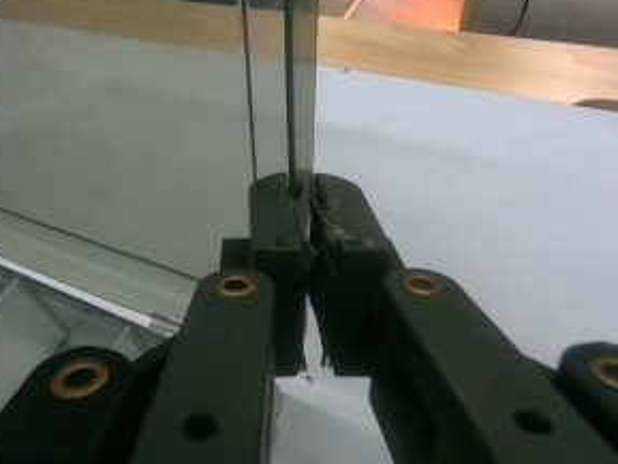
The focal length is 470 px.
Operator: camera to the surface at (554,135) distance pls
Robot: Maybe 24.7 centimetres.
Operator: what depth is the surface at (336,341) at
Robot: That's 8.3 centimetres.
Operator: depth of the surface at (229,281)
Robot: I'd say 7.3 centimetres.
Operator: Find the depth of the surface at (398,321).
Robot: About 7.0 centimetres from the camera.
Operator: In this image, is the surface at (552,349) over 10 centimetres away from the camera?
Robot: yes
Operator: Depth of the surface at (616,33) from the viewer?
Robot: It's 148.6 centimetres away.
